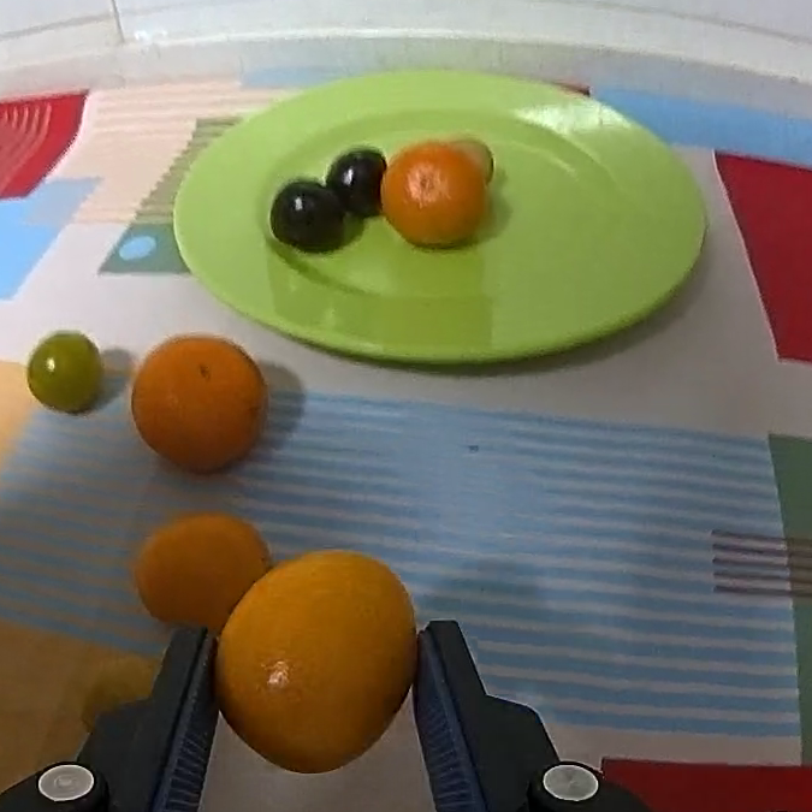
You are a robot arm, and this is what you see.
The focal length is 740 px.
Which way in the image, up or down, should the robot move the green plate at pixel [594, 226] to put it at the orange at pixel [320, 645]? Down
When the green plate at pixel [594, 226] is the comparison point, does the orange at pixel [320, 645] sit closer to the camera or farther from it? Closer
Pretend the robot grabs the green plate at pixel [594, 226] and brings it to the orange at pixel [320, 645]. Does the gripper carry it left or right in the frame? Left
